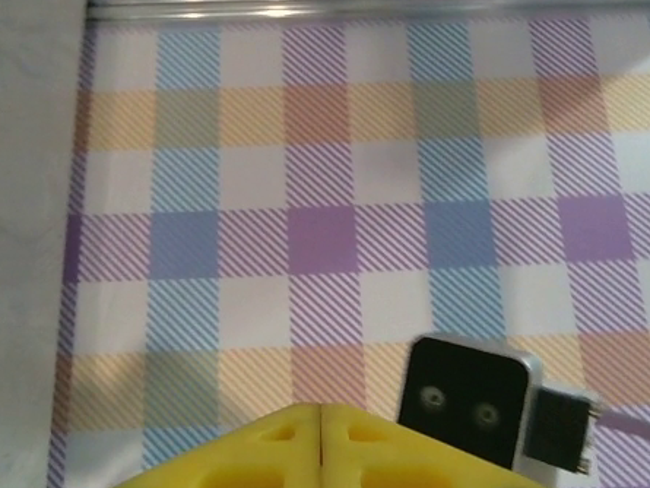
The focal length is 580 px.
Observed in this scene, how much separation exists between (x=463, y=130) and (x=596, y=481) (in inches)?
17.89

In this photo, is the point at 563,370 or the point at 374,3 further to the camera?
the point at 374,3

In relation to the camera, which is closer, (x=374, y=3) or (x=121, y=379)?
(x=121, y=379)

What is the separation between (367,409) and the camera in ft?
2.250

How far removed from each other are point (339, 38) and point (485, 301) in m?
0.410

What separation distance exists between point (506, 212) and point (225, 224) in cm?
36.2

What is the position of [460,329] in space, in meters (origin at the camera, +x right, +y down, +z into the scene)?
(0.166, 0.104, 0.708)

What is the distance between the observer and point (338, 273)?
2.370 feet

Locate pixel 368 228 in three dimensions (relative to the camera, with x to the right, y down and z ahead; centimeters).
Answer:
(5.6, -2.0, 73.7)

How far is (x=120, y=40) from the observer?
789 mm

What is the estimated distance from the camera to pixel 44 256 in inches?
23.27

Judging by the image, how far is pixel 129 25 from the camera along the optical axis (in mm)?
794

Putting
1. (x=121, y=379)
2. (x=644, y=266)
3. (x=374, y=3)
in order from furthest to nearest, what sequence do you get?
(x=374, y=3) → (x=644, y=266) → (x=121, y=379)

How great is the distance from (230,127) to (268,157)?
0.067m

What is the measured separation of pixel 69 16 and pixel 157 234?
281 millimetres

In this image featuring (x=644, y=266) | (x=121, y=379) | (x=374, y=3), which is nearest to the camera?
(x=121, y=379)

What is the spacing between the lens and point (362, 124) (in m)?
0.770

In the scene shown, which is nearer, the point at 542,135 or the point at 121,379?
the point at 121,379

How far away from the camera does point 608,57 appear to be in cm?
80.0

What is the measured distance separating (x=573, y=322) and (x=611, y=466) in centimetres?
16.8

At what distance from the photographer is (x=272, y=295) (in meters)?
0.714

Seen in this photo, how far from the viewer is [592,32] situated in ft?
2.651

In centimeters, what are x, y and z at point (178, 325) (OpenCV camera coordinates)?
(-17.9, 9.9, 70.3)
